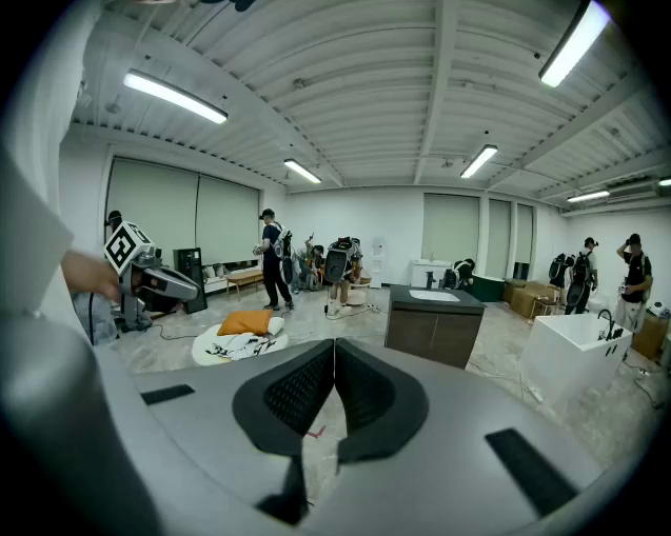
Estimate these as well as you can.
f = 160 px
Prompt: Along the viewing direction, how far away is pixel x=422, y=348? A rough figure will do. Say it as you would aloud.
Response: one hundred eighteen centimetres

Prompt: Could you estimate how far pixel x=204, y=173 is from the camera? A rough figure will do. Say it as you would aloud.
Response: two hundred forty-six centimetres

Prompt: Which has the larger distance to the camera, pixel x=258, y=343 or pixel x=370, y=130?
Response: pixel x=370, y=130

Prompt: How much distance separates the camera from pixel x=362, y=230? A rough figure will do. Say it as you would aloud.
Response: four hundred eighteen centimetres

